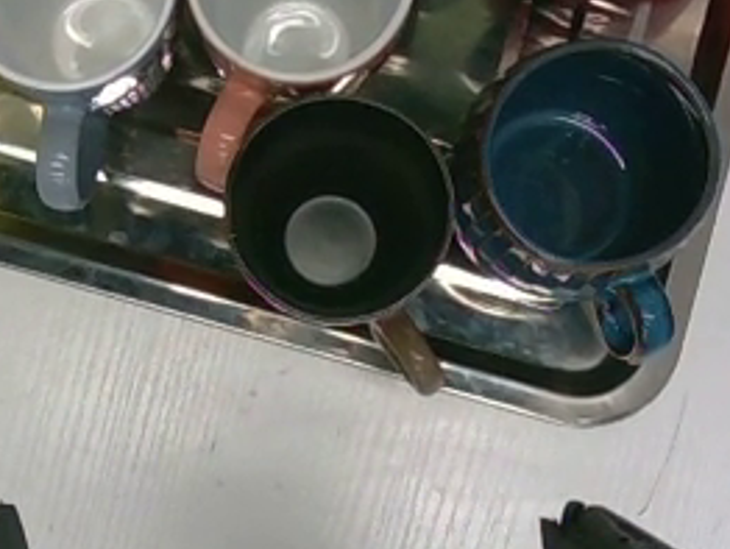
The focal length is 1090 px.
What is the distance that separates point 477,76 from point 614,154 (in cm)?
5.8

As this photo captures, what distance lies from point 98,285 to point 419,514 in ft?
0.47

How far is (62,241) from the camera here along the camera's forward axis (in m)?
0.39

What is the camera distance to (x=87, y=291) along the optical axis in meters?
0.39

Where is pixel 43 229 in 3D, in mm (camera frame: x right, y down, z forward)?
(-117, -16, 391)

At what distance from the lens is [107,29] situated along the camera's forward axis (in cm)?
40.1

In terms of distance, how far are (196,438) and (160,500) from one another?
0.03 m

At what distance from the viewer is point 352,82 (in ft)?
1.10

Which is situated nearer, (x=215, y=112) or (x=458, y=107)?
(x=215, y=112)

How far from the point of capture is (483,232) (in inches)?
14.13

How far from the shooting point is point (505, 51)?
0.42 meters

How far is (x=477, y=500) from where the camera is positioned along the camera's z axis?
0.40 m

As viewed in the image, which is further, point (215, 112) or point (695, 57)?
point (695, 57)

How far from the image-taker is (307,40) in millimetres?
409

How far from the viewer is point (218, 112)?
33.5 cm

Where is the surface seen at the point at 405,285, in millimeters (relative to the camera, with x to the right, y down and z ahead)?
(12, 4, 330)

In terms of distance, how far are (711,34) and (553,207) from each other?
0.09 meters

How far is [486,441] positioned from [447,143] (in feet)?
0.36

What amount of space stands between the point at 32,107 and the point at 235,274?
0.316 ft

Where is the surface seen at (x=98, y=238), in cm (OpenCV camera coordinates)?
(-9.7, -1.3, 39.3)
